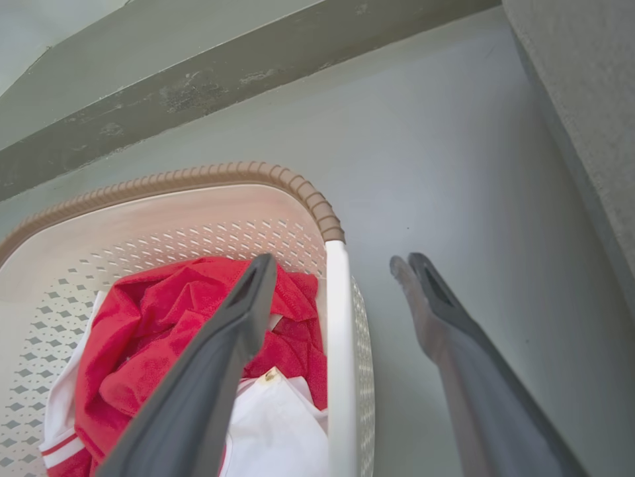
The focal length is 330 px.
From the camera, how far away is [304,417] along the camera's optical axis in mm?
206

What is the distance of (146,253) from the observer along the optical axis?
0.874 feet

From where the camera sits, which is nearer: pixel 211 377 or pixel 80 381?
pixel 211 377

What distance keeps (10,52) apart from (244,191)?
771 millimetres

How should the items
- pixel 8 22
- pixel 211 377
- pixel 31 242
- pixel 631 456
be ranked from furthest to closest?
pixel 8 22, pixel 31 242, pixel 631 456, pixel 211 377

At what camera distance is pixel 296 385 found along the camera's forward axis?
0.220m

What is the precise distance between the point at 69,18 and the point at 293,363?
0.827 metres

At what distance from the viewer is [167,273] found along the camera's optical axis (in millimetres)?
257

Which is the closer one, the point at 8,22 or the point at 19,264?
the point at 19,264

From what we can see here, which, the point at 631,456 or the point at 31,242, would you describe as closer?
the point at 631,456

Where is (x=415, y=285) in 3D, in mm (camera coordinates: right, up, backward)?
(29, -14, -95)

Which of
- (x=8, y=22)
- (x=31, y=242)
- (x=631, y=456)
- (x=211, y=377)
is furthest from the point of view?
(x=8, y=22)

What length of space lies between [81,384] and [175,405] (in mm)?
209

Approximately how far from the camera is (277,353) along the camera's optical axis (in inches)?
9.34

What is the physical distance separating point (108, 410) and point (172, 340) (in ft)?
0.214

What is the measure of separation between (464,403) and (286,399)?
0.169 meters

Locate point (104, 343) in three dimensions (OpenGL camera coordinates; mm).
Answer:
(-149, -74, -230)

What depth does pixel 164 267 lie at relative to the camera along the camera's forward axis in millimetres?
263

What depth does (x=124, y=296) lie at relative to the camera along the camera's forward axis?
0.836 ft

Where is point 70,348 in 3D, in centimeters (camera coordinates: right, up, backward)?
(-21.3, -9.5, -28.1)

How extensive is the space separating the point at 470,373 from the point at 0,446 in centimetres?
32.8

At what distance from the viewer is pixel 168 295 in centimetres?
25.2

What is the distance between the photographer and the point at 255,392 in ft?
0.697
